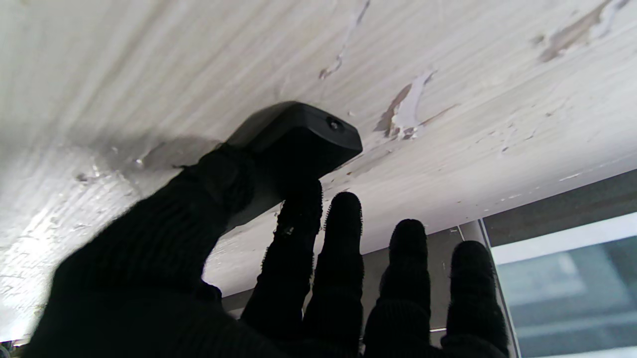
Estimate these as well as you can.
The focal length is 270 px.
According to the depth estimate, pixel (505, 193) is 27 cm from the camera.
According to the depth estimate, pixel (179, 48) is 6 cm from the camera.
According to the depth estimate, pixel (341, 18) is 7 cm from the camera.
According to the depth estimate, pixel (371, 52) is 8 cm from the camera.
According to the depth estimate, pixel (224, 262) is 29 cm from the camera.
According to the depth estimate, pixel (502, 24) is 8 cm from the camera.
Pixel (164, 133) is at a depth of 9 cm.
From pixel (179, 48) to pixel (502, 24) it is 9 cm.
